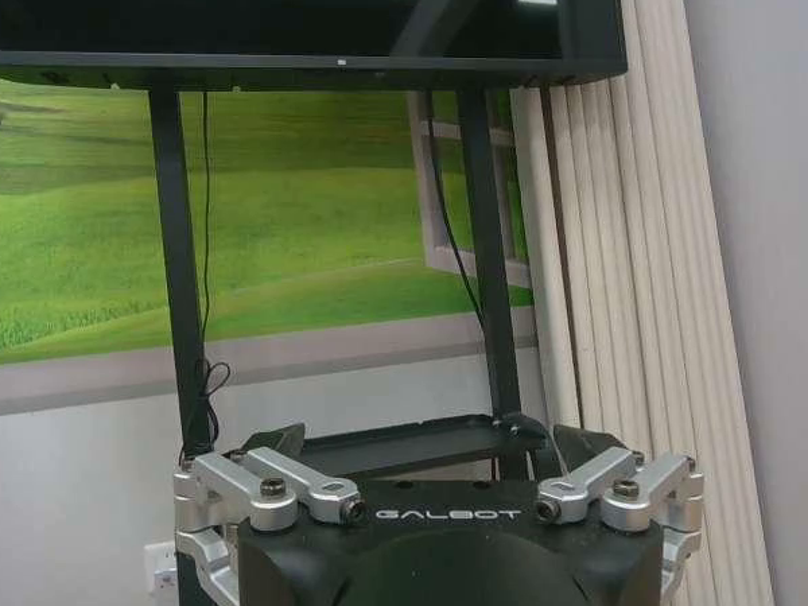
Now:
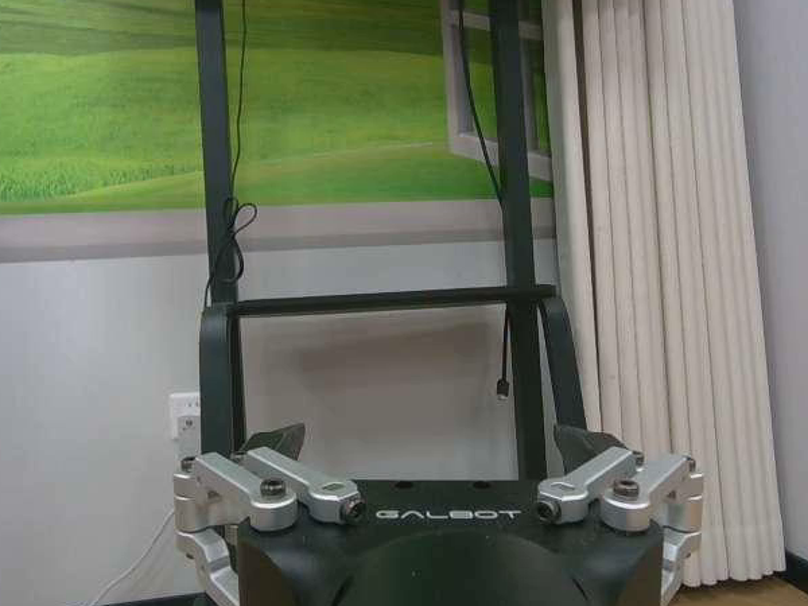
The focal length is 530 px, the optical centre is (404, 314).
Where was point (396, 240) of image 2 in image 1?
[376, 362]
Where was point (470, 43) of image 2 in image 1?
[441, 154]
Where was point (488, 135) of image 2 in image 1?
[463, 246]
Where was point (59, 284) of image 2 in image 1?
[18, 439]
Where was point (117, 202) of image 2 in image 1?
[79, 346]
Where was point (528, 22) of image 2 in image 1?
[499, 129]
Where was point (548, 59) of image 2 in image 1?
[522, 171]
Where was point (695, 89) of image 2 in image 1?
[669, 200]
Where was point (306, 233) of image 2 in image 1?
[282, 363]
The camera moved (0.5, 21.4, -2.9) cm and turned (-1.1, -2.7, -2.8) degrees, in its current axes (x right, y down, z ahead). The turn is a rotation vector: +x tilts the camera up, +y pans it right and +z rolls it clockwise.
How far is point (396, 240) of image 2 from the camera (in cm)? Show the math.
Same point in image 1: (376, 362)
Lens distortion: small
Without the rotation = (376, 362) rotated by (1.1, 2.7, 2.8) degrees = (399, 351)
Shift in y = 351 − 240 = 111 px
Pixels from centre = 351 − 314 = 37 px
Depth = (focal length × move down − pixels from centre × move ahead) / shift = (530 × 21.4 − 37 × (-2.9)) / 111 = (11342 − (-107.3)) / 111 = 11449.3 / 111 = 103.1 cm
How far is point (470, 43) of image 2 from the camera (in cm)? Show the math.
Same point in image 1: (441, 154)
Lens distortion: small
Without the rotation = (441, 154) rotated by (1.1, 2.7, 2.8) degrees = (475, 145)
Shift in y = 145 − 43 = 102 px
Pixels from centre = 145 − 314 = -169 px
Depth = (focal length × move down − pixels from centre × move ahead) / shift = (530 × 21.4 − (-169) × (-2.9)) / 102 = (11342 − 490.1) / 102 = 10851.9 / 102 = 106.4 cm
